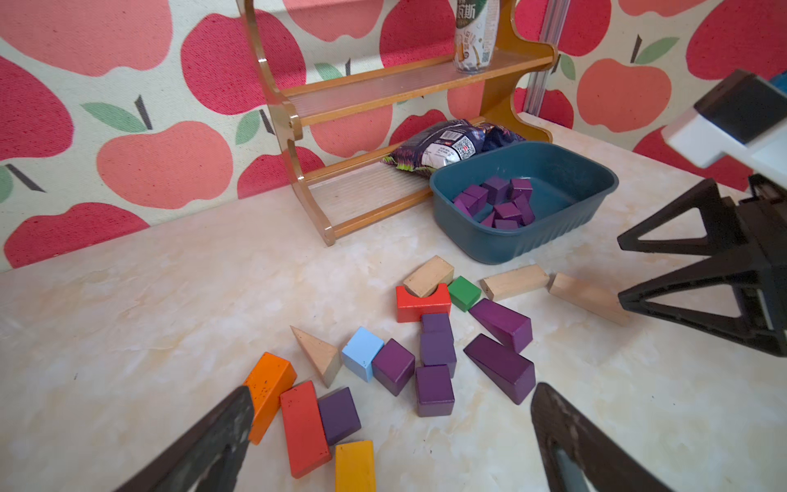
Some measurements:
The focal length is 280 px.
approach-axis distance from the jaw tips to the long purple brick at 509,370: 4.3 inches
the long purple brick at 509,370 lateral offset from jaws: 4.3 inches to the right
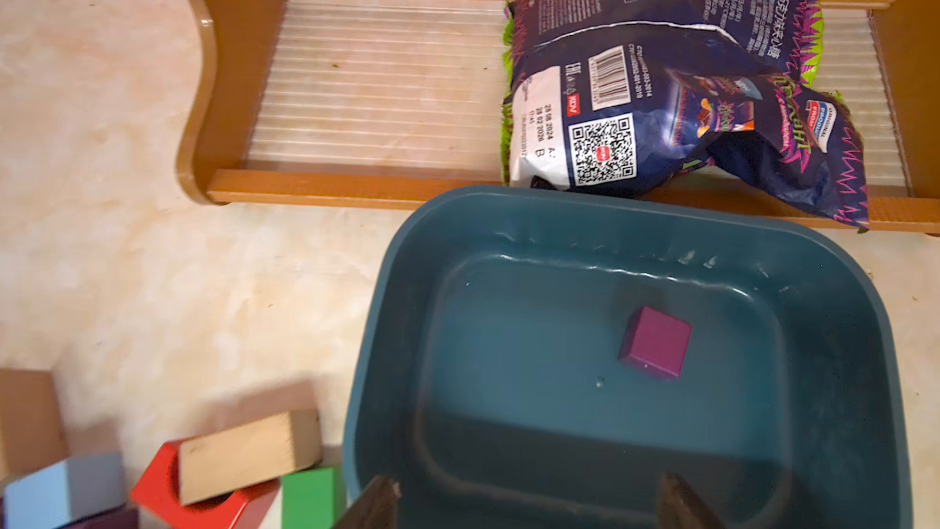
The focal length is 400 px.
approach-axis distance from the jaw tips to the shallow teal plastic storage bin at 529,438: 4.1 inches
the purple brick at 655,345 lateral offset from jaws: 2.8 inches to the right
